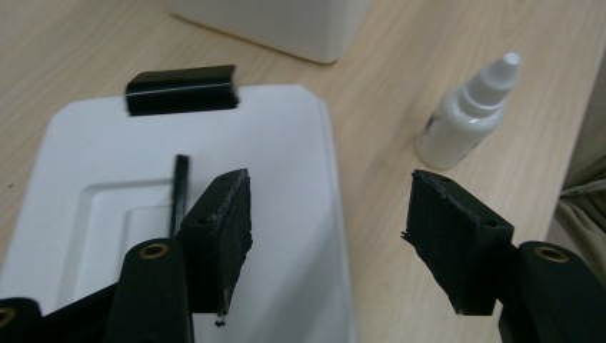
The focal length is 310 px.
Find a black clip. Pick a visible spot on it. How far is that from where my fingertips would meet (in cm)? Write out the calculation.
Where the fingertips would meet: pixel (329, 192), depth ≈ 11.4 cm
Black clip: pixel (180, 89), depth ≈ 18.6 cm
Forward = object depth − fingertip depth = 18.6 − 11.4 = 7.2 cm
Right of the fingertips ≈ -8.3 cm
Down from the fingertips ≈ -5.7 cm
Straight-line distance = √(forward² + right² + down²) = √(7.2² + (-8.3)² + (-5.7)²) = 12.4 cm
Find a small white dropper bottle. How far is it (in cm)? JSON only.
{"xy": [472, 113], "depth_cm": 15.1}
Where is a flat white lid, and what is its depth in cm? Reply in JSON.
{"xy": [143, 193], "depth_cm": 17.4}
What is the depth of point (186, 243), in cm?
7.0
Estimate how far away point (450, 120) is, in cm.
15.9
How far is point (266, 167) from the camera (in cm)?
17.6
